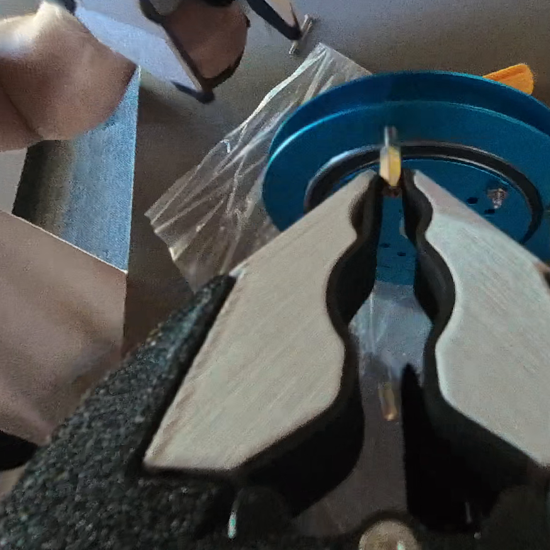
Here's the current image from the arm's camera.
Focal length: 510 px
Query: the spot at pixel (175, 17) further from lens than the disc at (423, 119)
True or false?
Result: True
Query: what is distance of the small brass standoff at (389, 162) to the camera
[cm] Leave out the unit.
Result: 13.2
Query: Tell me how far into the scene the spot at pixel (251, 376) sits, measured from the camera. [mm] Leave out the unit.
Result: 80
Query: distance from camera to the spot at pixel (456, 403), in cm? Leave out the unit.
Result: 6.8
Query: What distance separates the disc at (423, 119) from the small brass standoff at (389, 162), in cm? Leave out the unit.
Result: 1.8
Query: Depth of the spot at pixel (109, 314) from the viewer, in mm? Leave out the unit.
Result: 376
